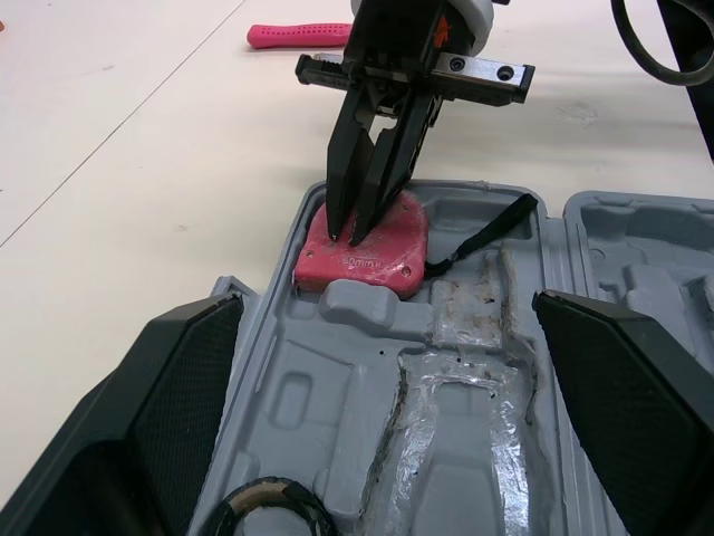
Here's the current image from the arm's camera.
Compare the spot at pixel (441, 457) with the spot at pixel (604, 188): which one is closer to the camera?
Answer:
spot at pixel (441, 457)
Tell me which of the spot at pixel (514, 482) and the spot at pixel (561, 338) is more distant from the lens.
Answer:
spot at pixel (514, 482)
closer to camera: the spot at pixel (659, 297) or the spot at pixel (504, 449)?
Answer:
spot at pixel (504, 449)
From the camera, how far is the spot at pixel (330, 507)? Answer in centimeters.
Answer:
14.3
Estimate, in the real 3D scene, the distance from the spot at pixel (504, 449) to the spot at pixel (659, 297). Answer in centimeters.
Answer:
9.3
